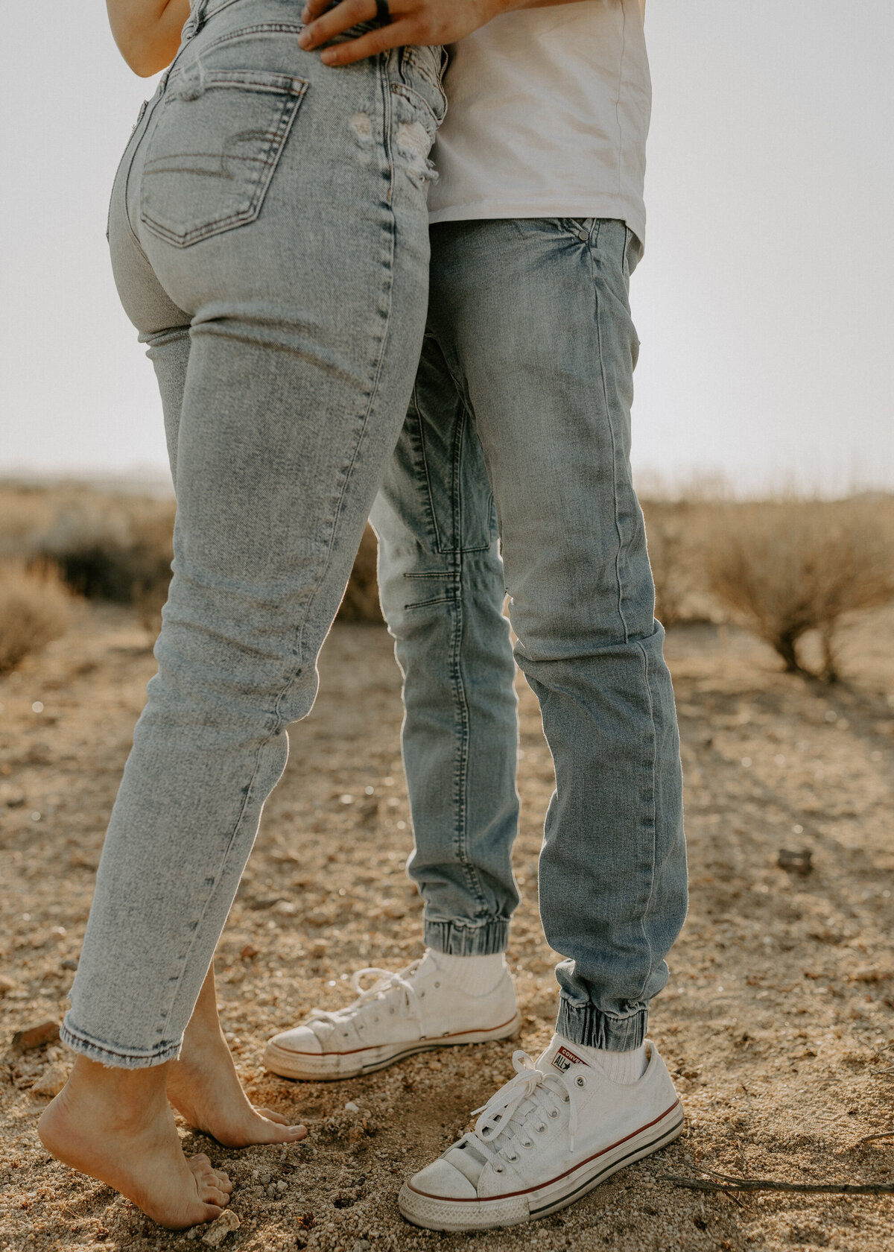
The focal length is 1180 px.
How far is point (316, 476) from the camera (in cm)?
87.9
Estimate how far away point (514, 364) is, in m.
0.969
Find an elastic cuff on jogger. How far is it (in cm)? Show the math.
Position in the image: (601, 1027)
Edges: (557, 1019), (645, 1034)
Apparent size = √((645 − 557)² + (1034 − 1019)²) = 89 px
Physical size ≈ 8.0 cm
Depth = focal length × physical size / apparent size = 1180 × 8.0 / 89 = 106.1 cm
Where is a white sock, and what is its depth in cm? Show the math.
Position in the image: (612, 1060)
Edges: (553, 1038), (645, 1071)
Apparent size = √((645 − 553)² + (1071 − 1038)²) = 98 px
Physical size ≈ 8.8 cm
Depth = focal length × physical size / apparent size = 1180 × 8.8 / 98 = 106.0 cm
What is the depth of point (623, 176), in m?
0.985
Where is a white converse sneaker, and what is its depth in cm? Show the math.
Position in the image: (544, 1143)
Edges: (404, 1213), (669, 1078)
Apparent size = √((669 − 404)² + (1213 − 1078)²) = 297 px
Physical size ≈ 26.2 cm
Depth = focal length × physical size / apparent size = 1180 × 26.2 / 297 = 104.1 cm
